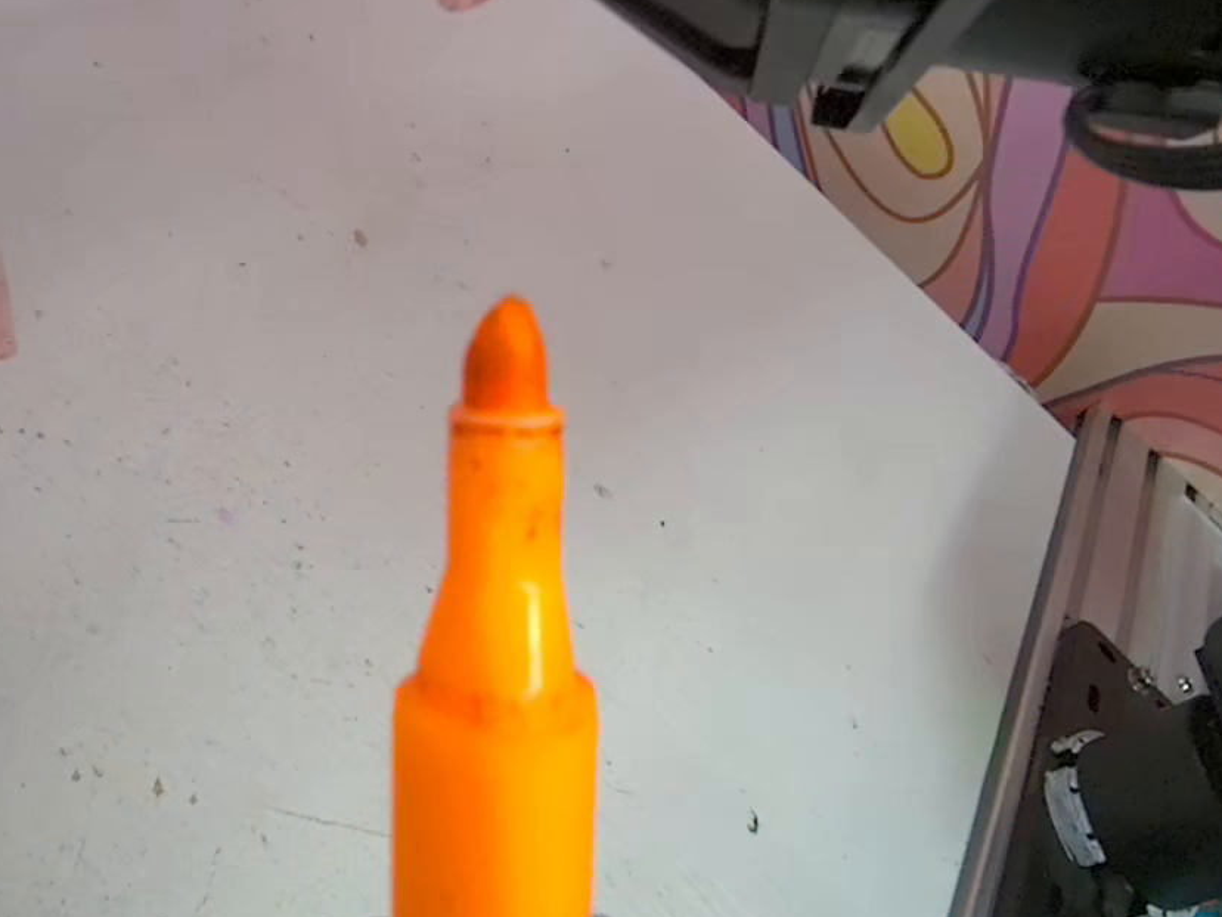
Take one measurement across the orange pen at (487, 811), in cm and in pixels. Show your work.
Real span ≈ 1.5 cm
Endpoints: (393, 810), (597, 813)
Span in the image = sqrt((597 - 393)^2 + (813 - 810)^2) = 204 px
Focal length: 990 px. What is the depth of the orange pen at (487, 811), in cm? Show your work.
Depth = focal length * real span / span in the image = 990 * 1.5 / 204 = 7.3 cm
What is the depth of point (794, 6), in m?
0.14
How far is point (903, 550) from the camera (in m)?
0.45
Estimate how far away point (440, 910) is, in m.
0.07
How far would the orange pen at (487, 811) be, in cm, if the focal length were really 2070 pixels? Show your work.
Depth = focal length * real span / span in the image = 2070 * 1.5 / 204 = 15.2 cm
